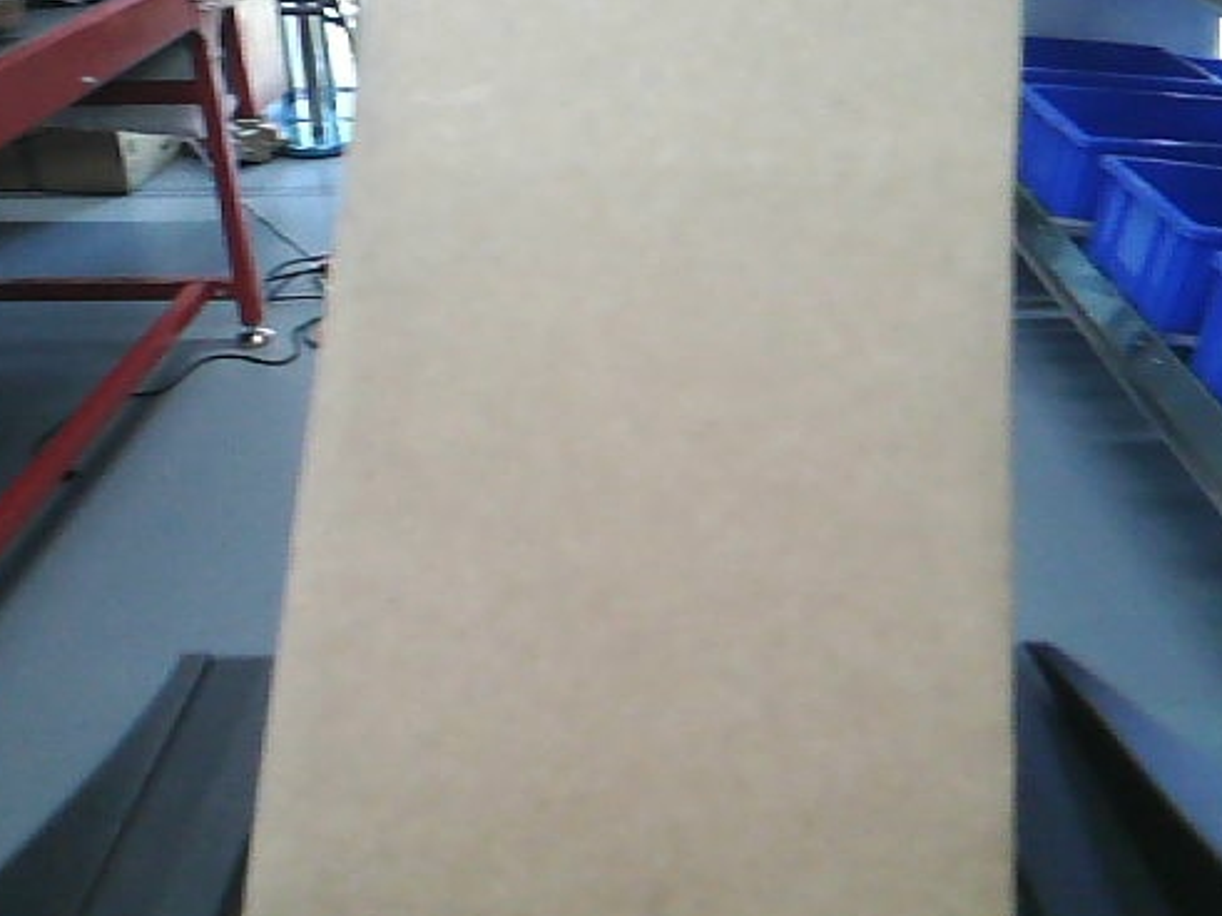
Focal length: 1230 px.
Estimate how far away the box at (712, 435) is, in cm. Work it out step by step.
Real span ≈ 4.6 cm
Edges: (306, 433), (1008, 438)
Span in the image = √((1008 − 306)² + (438 − 433)²) = 702 px
Distance = focal length × real span ÷ span in the image = 1230 × 4.6 ÷ 702 = 8.1 cm
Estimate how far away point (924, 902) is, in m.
0.07
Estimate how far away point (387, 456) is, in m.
0.08
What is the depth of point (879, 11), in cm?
8.4
